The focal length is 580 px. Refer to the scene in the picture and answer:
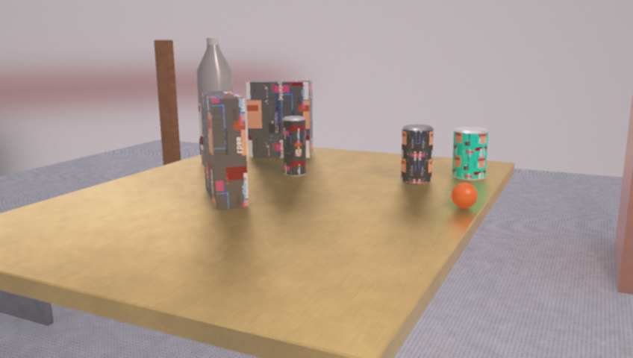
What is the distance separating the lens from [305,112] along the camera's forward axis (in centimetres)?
149.2

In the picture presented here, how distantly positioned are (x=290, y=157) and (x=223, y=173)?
0.904 ft

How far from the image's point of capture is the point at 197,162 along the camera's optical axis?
1.48m

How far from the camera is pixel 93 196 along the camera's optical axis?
45.94 inches

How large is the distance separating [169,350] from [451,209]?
5.419 feet

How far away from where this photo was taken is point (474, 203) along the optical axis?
1044 millimetres

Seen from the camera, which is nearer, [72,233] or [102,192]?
[72,233]

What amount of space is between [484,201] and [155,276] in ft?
2.10

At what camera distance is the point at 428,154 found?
1217 millimetres

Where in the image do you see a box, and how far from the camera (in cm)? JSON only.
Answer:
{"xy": [225, 148], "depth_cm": 104.2}

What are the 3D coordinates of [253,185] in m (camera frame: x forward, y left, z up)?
(1.243, 0.136, -0.014)

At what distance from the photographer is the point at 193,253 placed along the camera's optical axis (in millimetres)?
845

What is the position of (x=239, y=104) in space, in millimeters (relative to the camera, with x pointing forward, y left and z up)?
(1033, 137, 133)

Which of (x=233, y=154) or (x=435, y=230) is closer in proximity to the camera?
(x=435, y=230)

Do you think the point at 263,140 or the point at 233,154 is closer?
the point at 233,154

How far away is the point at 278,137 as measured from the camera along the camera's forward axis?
59.68 inches

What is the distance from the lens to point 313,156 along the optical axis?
5.074 ft

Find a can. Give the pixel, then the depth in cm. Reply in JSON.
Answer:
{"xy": [294, 145], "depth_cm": 129.3}

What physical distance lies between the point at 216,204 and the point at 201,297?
37.8 centimetres
